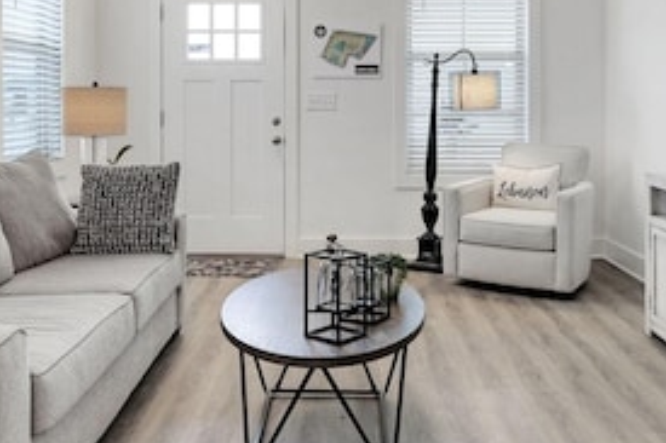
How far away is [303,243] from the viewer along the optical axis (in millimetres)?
5665

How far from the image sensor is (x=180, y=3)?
5.44 m

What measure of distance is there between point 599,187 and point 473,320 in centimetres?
206

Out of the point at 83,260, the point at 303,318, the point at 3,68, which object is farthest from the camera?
the point at 3,68

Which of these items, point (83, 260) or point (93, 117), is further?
point (93, 117)

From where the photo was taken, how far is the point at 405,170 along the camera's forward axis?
5583 mm

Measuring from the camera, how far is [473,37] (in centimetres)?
545

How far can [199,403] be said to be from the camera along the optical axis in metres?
3.10

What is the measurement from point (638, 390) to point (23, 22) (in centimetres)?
366

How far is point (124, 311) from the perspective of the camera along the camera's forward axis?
9.12 feet

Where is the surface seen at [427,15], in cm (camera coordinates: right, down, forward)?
(69, -150, 542)

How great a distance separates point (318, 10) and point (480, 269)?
7.10 ft

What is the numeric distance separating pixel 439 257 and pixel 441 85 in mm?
1224

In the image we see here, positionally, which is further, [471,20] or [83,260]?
[471,20]

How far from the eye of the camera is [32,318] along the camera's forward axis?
2.54 metres

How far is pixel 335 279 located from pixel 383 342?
25 cm

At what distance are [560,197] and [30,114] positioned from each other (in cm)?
312

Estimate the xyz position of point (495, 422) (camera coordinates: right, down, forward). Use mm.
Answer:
(587, 711, 2912)

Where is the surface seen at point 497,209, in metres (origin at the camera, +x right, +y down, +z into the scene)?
(1.05, -0.09, 4.93)

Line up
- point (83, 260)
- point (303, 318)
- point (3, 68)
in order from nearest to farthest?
point (303, 318), point (83, 260), point (3, 68)

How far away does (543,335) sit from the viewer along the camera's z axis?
12.8 ft

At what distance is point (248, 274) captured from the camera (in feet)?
16.7

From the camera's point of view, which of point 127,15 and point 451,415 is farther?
point 127,15
